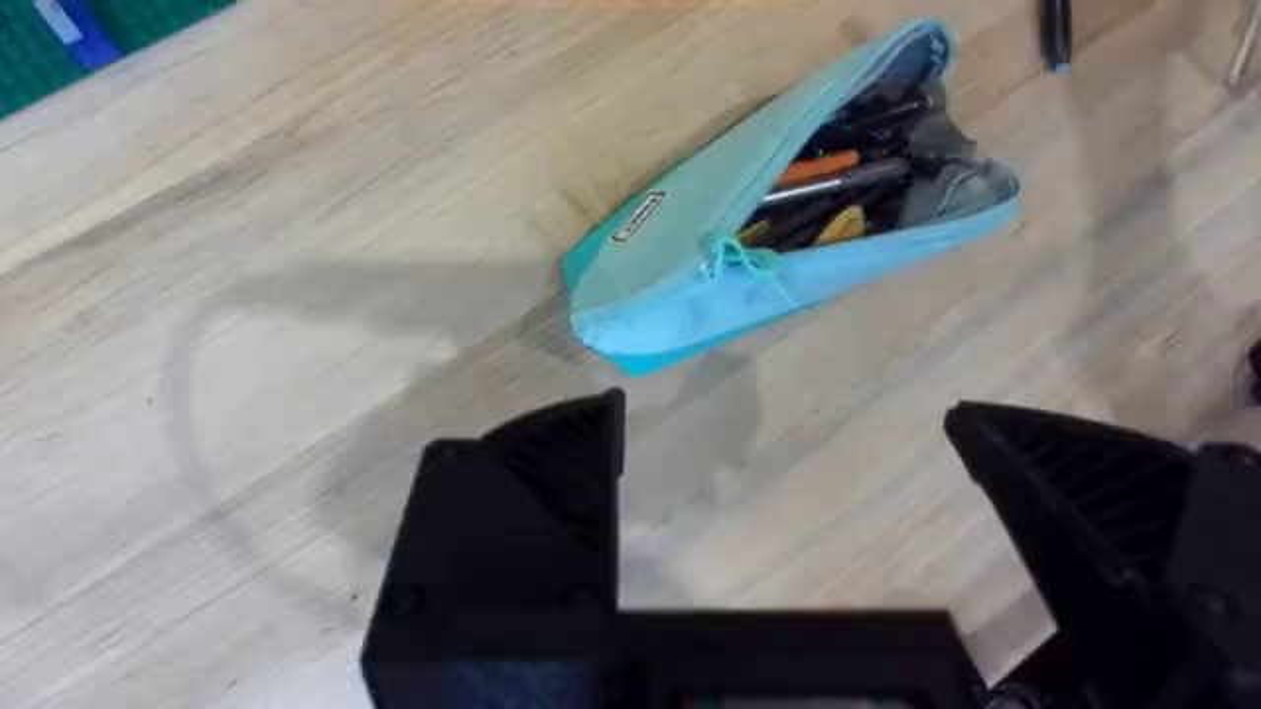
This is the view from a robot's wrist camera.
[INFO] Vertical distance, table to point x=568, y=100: 0.000 metres.
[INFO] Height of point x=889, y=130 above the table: 0.036 metres.
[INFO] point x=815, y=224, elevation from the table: 0.031 metres.
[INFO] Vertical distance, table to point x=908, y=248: 0.097 metres.
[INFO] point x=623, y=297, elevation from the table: 0.064 metres.
